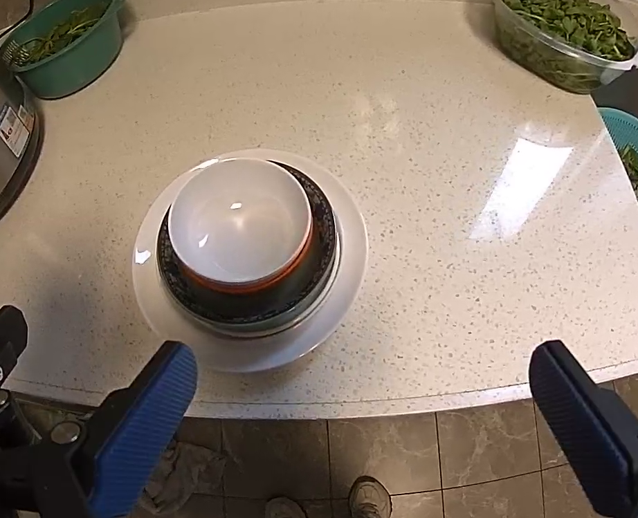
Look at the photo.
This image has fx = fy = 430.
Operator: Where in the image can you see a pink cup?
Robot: not in this picture
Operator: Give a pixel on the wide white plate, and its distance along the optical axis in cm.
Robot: (350, 272), 37.0 cm
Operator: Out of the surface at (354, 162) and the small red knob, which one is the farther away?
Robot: small red knob not visible
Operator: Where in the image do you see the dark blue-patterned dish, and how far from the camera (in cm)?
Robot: (322, 227), 34.3 cm
